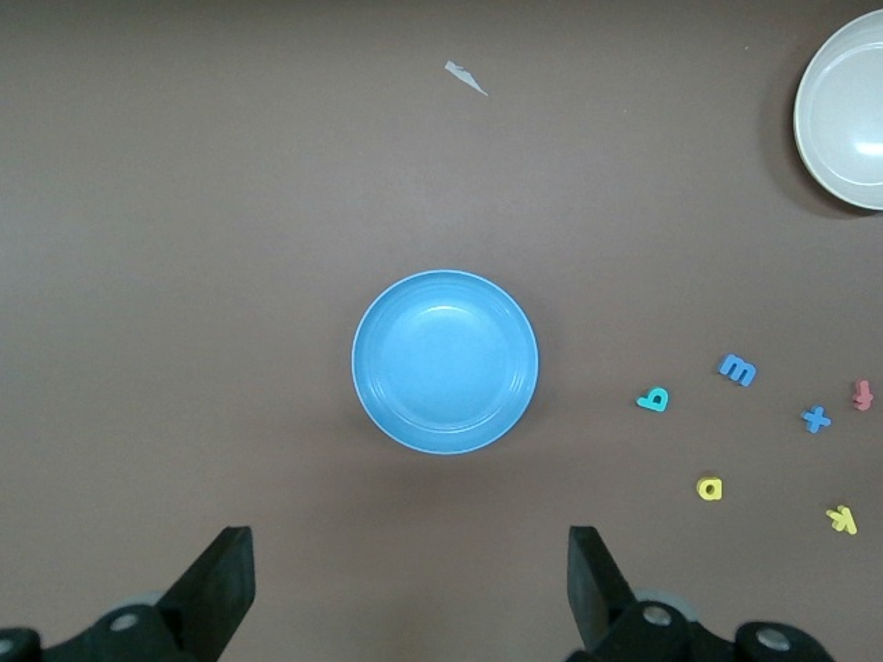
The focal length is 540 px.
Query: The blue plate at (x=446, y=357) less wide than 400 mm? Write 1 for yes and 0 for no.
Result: 1
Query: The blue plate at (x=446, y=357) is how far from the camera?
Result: about 586 mm
